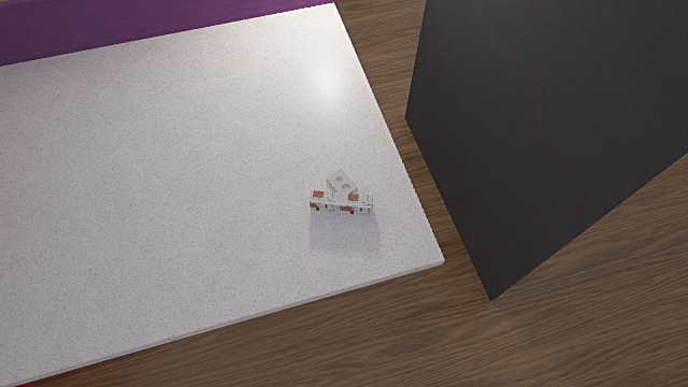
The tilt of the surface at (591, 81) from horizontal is 90°.
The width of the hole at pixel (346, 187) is 2 centimetres.
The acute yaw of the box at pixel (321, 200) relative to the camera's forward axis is 81°.
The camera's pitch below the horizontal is 61°.
